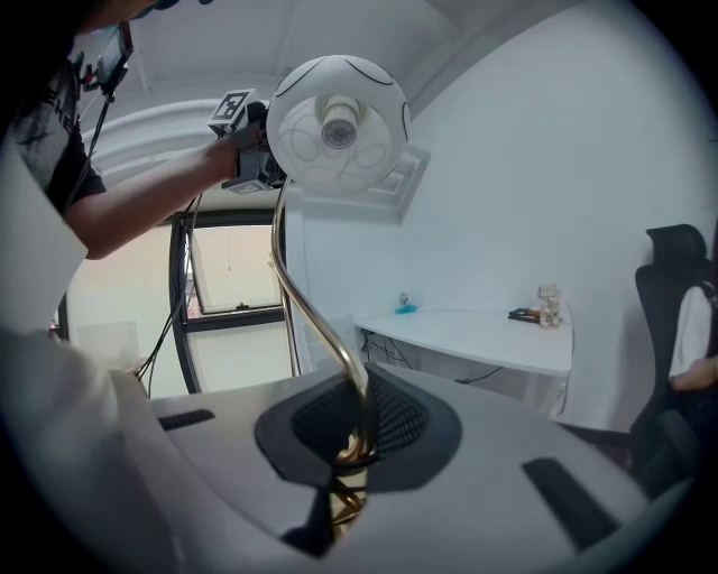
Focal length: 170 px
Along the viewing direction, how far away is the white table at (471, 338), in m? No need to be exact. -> The depth is 0.59 m.
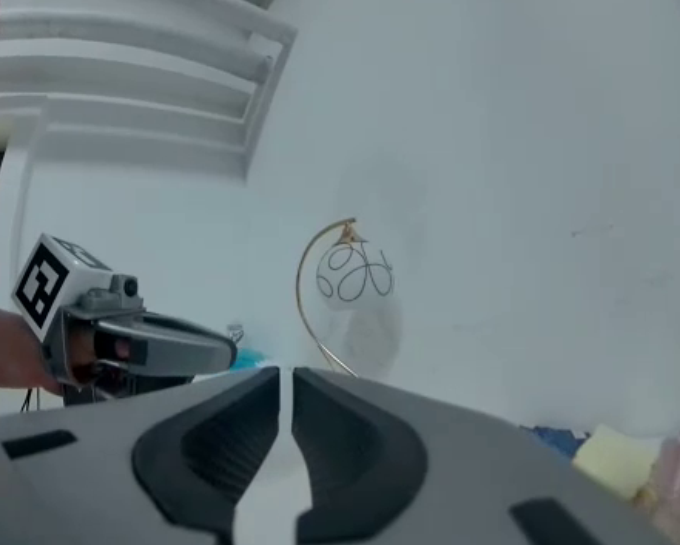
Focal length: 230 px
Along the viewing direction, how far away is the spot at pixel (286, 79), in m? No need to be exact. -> The depth is 0.73 m.
